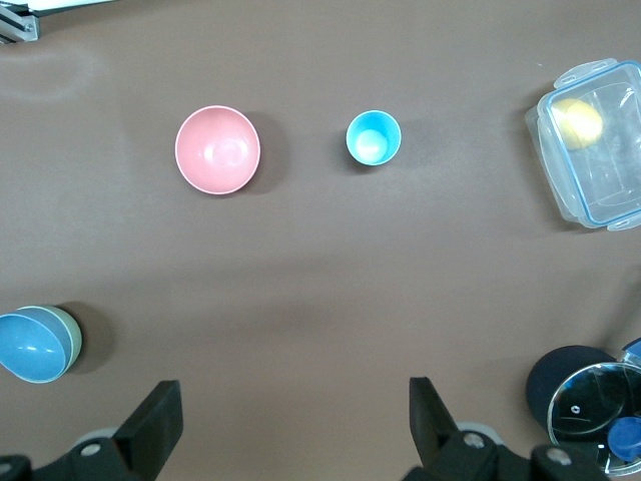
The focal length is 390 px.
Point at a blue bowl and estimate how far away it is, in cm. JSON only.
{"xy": [28, 347], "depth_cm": 62.7}
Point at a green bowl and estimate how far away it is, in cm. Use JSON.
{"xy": [71, 334], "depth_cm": 63.8}
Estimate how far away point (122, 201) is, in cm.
67.3
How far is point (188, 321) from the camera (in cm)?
68.2
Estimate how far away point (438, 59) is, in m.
0.605
